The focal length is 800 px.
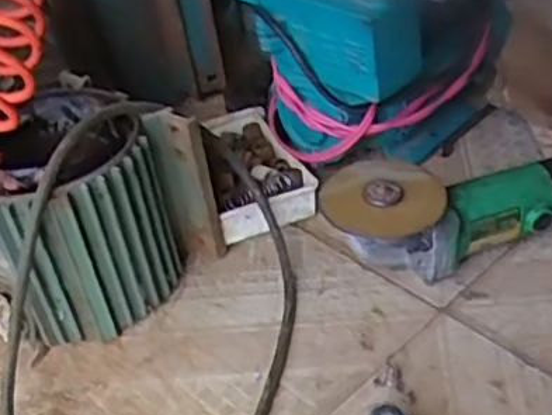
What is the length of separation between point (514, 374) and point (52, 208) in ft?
1.213

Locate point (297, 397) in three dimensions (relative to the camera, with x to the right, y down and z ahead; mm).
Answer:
(17, 147, 620)

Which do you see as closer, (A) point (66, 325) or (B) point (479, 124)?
(A) point (66, 325)

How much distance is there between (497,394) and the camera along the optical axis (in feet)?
1.950

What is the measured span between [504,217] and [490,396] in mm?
159

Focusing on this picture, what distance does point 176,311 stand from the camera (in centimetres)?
71.1

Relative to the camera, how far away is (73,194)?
60.0 cm

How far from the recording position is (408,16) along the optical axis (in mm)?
700

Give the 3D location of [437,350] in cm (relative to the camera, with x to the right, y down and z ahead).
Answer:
(12.9, 11.5, 62.9)

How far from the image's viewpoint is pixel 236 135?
86.1 cm

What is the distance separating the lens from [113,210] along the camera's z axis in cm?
62.7

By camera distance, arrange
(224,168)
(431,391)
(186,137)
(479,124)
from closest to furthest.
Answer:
(431,391)
(186,137)
(224,168)
(479,124)

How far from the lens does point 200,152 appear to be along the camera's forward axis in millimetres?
677

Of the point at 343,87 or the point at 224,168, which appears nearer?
the point at 343,87

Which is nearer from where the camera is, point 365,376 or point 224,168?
point 365,376

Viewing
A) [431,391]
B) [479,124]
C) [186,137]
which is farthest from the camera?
[479,124]

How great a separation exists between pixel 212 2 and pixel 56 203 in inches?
15.87

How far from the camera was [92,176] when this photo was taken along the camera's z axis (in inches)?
23.79

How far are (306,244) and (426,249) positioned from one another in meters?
0.142

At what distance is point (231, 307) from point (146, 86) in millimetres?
350

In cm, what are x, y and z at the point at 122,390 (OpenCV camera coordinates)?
(-12.1, 14.5, 64.9)

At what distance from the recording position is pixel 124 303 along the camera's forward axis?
0.679 meters

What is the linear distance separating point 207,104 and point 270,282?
334mm
